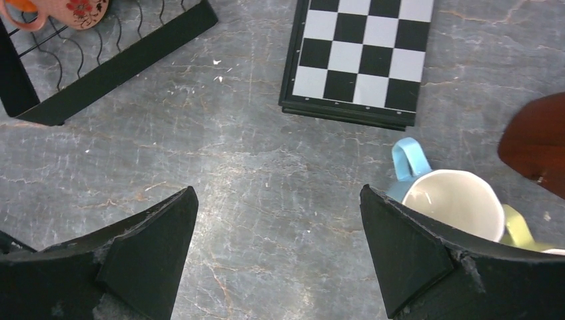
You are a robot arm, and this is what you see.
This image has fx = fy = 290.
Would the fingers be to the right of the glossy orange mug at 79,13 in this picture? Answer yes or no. yes
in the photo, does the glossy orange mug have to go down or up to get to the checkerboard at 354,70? down
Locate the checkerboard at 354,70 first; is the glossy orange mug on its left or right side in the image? left
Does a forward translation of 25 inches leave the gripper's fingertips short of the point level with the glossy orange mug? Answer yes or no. no
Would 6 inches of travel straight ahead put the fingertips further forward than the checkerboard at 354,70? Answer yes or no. no
